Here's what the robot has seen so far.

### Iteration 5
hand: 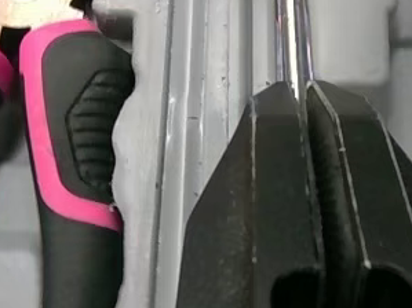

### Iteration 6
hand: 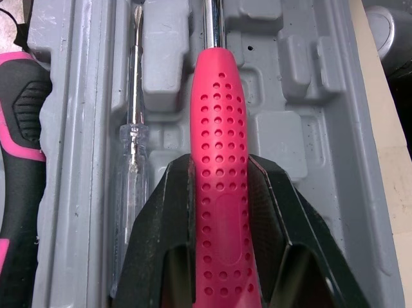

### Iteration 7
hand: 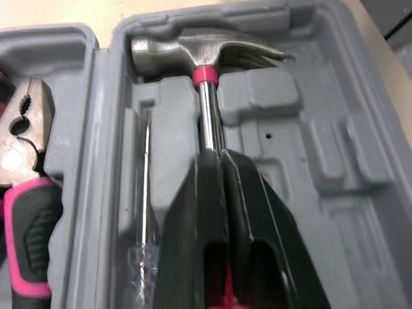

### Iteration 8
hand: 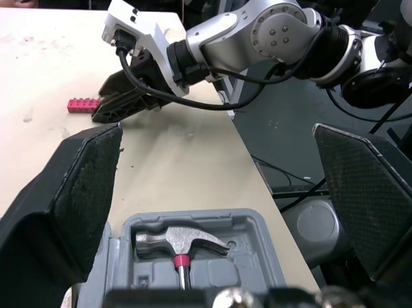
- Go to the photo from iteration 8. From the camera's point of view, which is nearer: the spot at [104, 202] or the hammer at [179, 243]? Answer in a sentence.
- The spot at [104, 202] is nearer the lens.
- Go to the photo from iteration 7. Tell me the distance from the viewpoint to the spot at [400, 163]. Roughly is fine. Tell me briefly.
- 95 mm, roughly.
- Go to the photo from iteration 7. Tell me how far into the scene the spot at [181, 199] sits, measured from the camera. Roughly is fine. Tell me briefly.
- 71 mm.
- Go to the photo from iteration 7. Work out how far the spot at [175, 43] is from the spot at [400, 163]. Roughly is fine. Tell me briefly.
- 108 mm
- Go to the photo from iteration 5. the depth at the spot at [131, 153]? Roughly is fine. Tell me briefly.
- Close to 103 mm.
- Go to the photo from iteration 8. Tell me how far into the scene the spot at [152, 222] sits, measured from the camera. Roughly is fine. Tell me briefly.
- Estimated at 219 mm.
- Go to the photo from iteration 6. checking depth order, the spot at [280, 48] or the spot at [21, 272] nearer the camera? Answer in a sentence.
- The spot at [21, 272] is the nearer one.
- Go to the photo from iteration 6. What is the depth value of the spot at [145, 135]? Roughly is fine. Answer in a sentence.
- The depth is 103 mm.
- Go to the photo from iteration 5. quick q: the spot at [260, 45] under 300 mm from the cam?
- yes
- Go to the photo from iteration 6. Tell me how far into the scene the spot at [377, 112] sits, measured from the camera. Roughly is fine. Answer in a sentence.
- It's about 136 mm away.
